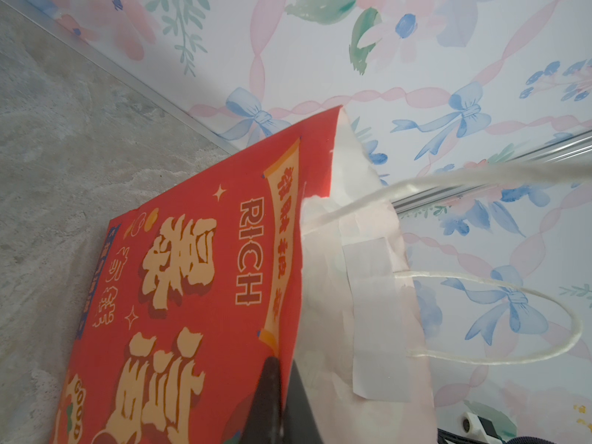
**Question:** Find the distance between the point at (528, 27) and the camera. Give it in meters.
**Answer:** The depth is 0.391 m.

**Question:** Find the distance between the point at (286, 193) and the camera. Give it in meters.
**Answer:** The depth is 0.112 m.

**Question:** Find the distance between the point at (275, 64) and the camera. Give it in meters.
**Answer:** The depth is 0.389 m.

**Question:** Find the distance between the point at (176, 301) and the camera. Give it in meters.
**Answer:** The depth is 0.137 m.

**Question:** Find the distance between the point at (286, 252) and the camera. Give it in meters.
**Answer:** The depth is 0.099 m.

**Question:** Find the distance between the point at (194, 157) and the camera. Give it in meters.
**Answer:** The depth is 0.401 m.

